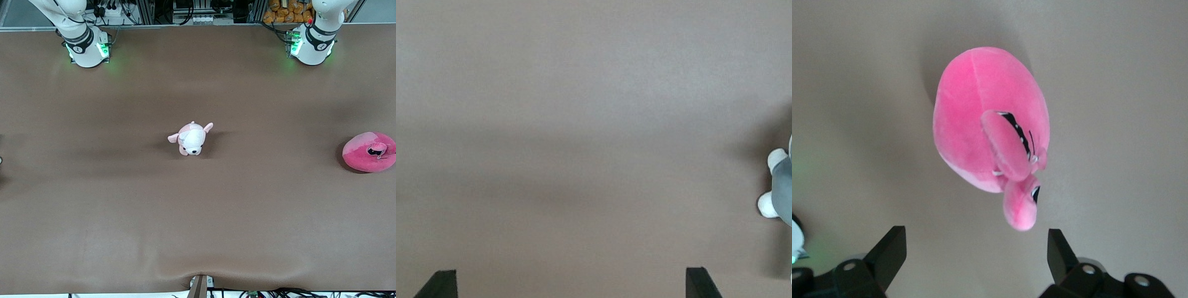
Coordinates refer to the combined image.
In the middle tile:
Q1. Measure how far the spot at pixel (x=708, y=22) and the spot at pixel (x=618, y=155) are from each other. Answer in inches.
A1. roughly 10.0 inches

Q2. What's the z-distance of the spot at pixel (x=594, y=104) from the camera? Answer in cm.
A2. roughly 62.4 centimeters

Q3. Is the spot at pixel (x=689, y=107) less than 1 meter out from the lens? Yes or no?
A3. yes

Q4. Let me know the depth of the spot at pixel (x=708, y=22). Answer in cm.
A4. roughly 59.8 centimeters

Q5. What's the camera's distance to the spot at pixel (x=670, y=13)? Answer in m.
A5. roughly 0.599 meters

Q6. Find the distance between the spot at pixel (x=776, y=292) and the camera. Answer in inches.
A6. roughly 25.5 inches

